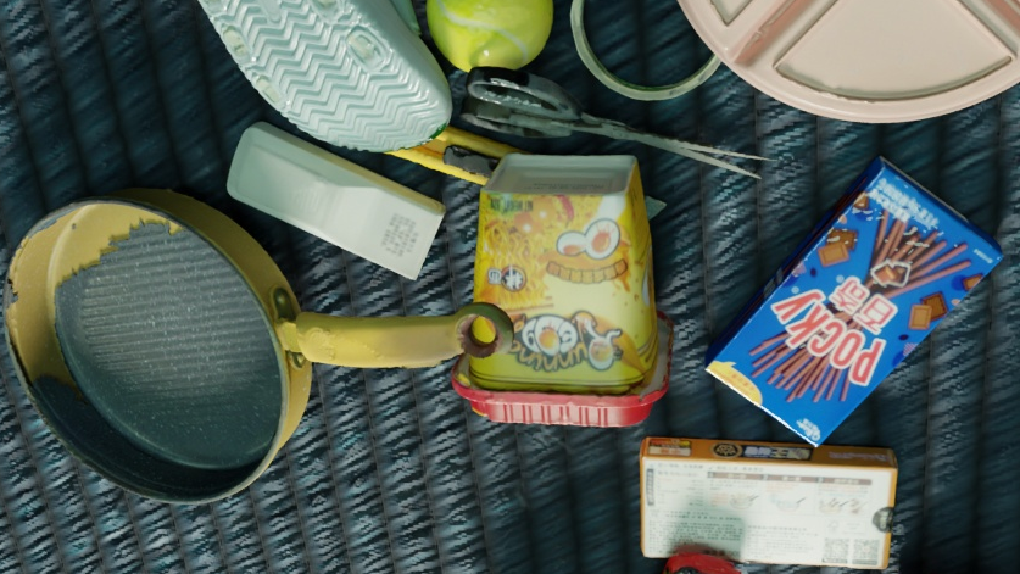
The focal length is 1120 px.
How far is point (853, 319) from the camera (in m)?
0.62
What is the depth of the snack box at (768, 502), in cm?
69.1
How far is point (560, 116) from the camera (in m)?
0.58
